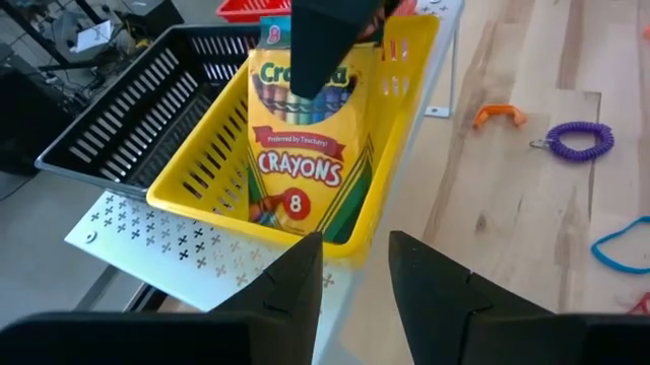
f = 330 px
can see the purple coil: true
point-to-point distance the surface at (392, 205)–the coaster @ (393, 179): no coaster visible
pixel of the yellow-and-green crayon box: (300, 152)
